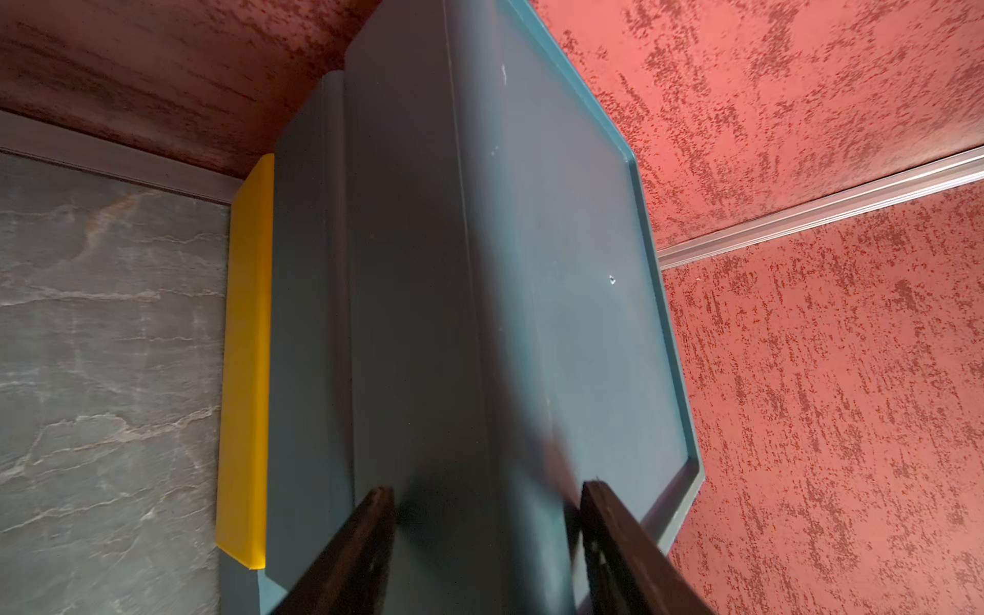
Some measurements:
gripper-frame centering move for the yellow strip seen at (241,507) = 4.8 in left, then 2.8 in down.
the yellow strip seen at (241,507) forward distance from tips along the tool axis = 1.9 in.
